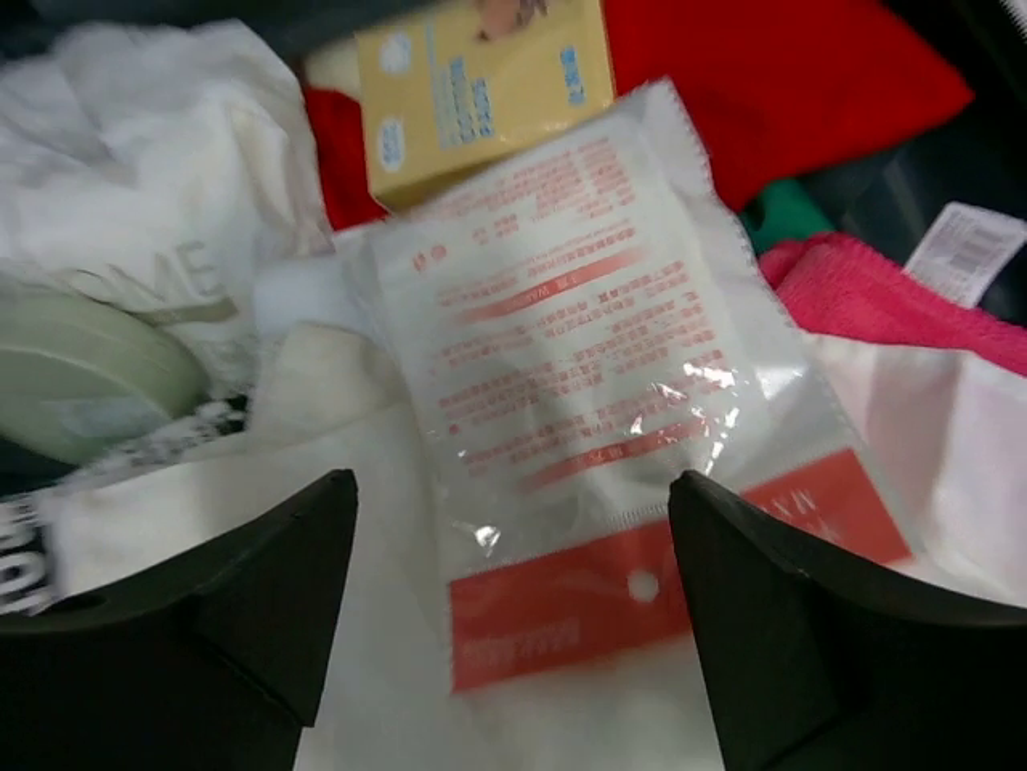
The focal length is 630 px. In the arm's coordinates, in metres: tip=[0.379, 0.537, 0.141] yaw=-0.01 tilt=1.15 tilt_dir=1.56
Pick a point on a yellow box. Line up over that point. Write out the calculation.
Yellow box: pixel (483, 73)
Going straight down, the gripper lands at: (515, 498)
Offset right in the picture ≈ -0.009 m
Offset up in the picture ≈ 0.140 m
Picture right, in the arm's axes = (cos(yaw), sin(yaw)) = (cos(-0.01), sin(-0.01)) = (1.000, -0.010)
Picture up, in the arm's axes = (-sin(yaw), cos(yaw)) = (0.010, 1.000)
Move = offset right × picture right + offset up × picture up = -0.009 × (1.000, -0.010) + 0.140 × (0.010, 1.000) = (-0.008, 0.140) m
Goal = tip + move = (0.379, 0.537) + (-0.008, 0.140) = (0.371, 0.677) m
Distance to move = √((-0.008)² + 0.140²) = 0.140 m
Lined up before the move (within 0.02 m)? 0.140 ≥ 0.02, so no
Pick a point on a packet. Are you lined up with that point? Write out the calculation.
Packet: pixel (594, 370)
Going straight down, the gripper lands at: (515, 498)
Offset right in the picture ≈ 0.022 m
Offset up in the picture ≈ 0.032 m
Picture right, in the arm's axes = (cos(yaw), sin(yaw)) = (cos(-0.01), sin(-0.01)) = (1.000, -0.010)
Picture up, in the arm's axes = (-sin(yaw), cos(yaw)) = (0.010, 1.000)
Move = offset right × picture right + offset up × picture up = 0.022 × (1.000, -0.010) + 0.032 × (0.010, 1.000) = (0.022, 0.032) m
Goal = tip + move = (0.379, 0.537) + (0.022, 0.032) = (0.401, 0.569) m
Distance to move = √(0.022² + 0.032²) = 0.039 m
Lined up (within 0.02 m)? 0.039 ≥ 0.02, so no
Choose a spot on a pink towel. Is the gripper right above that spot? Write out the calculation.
Pink towel: pixel (875, 289)
Going straight down, the gripper lands at: (515, 498)
Offset right in the picture ≈ 0.111 m
Offset up in the picture ≈ 0.064 m
Picture right, in the arm's axes = (cos(yaw), sin(yaw)) = (cos(-0.01), sin(-0.01)) = (1.000, -0.010)
Picture up, in the arm's axes = (-sin(yaw), cos(yaw)) = (0.010, 1.000)
Move = offset right × picture right + offset up × picture up = 0.111 × (1.000, -0.010) + 0.064 × (0.010, 1.000) = (0.112, 0.063) m
Goal = tip + move = (0.379, 0.537) + (0.112, 0.063) = (0.491, 0.600) m
Distance to move = √(0.112² + 0.063²) = 0.129 m
Lined up (within 0.02 m)? 0.129 ≥ 0.02, so no
